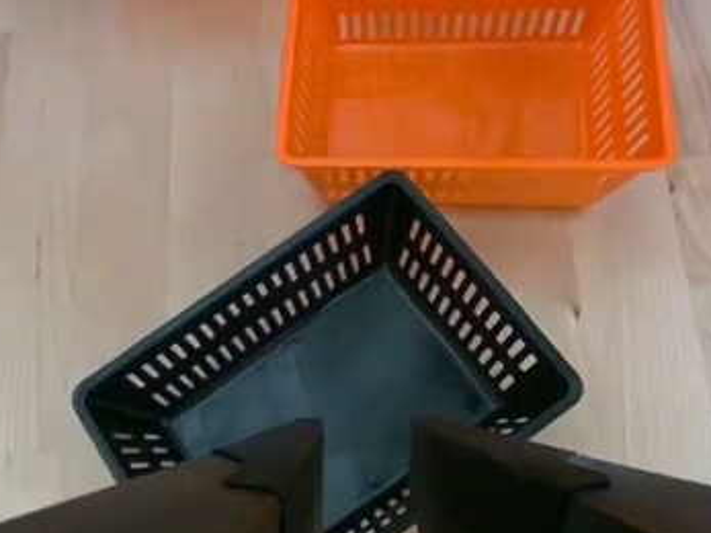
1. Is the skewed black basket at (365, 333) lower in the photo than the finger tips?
no
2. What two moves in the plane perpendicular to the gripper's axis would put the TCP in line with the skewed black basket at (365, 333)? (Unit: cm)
right 2 cm, then down 4 cm
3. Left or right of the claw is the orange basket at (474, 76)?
right
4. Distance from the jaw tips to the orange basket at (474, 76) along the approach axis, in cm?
about 27 cm
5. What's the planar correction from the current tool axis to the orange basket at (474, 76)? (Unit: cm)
right 8 cm, then up 7 cm
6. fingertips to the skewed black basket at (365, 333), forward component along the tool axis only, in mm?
about 188 mm
